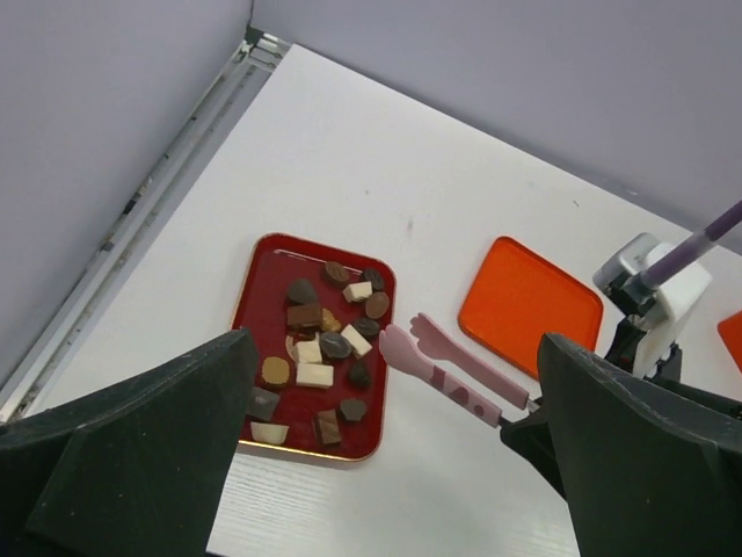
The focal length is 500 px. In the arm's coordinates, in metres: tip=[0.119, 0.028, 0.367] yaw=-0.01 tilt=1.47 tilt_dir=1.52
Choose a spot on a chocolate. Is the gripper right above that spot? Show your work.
Chocolate: pixel (377, 302)
Spot straight below the gripper: (267, 513)
Gap right in the image ≈ 0.085 m
Gap up in the image ≈ 0.226 m
Image right, in the arm's axes = (cos(yaw), sin(yaw)) = (cos(-0.01), sin(-0.01)) = (1.000, -0.010)
Image up, in the arm's axes = (-sin(yaw), cos(yaw)) = (0.010, 1.000)
Move = gap right × image right + gap up × image up = 0.085 × (1.000, -0.010) + 0.226 × (0.010, 1.000) = (0.087, 0.225) m
New position = tip + move = (0.119, 0.028) + (0.087, 0.225) = (0.206, 0.253) m
Length of the move = √(0.087² + 0.225²) = 0.241 m
Lined up (within 0.02 m)? 0.241 ≥ 0.02, so no
